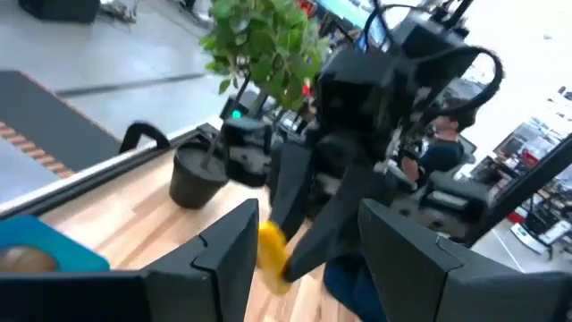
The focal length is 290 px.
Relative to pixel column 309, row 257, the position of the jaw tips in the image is higher.
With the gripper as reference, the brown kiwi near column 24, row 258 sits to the left.
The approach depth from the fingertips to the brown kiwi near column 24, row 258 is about 17 centimetres.
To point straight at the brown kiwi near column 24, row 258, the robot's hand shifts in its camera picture down.
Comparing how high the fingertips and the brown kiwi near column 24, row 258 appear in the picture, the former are higher.
